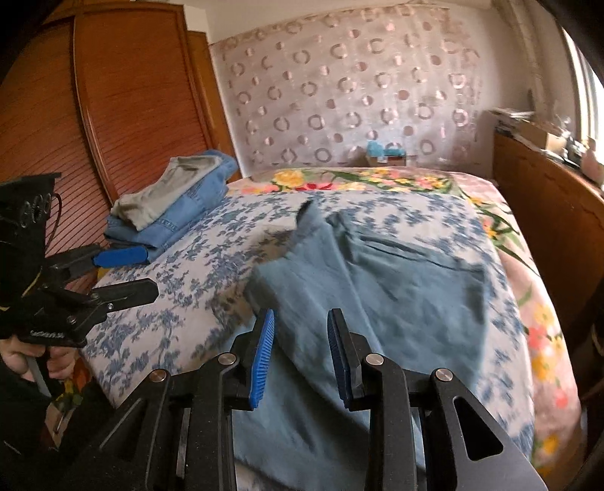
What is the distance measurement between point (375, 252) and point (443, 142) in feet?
6.135

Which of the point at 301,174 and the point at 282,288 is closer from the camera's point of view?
the point at 282,288

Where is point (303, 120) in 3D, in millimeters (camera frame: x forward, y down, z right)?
(1801, -1224, 28)

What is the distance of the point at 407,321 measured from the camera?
0.188m

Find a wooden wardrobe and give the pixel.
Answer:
(124, 98)

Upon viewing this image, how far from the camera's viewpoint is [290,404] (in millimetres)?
151

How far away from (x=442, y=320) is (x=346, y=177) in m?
1.152

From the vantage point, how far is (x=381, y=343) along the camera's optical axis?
178 millimetres

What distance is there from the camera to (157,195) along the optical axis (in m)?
0.357

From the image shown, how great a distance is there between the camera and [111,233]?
34.1cm

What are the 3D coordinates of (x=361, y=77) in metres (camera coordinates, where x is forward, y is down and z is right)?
(1.411, -1.459, 0.491)

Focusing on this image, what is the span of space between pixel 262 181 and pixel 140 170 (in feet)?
2.282

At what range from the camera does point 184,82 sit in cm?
89.7

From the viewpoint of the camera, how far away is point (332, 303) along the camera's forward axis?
207 mm

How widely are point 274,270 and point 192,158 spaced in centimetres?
38.5

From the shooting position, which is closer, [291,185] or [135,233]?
[135,233]

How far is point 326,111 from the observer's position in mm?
1691

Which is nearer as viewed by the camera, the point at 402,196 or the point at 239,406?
the point at 239,406
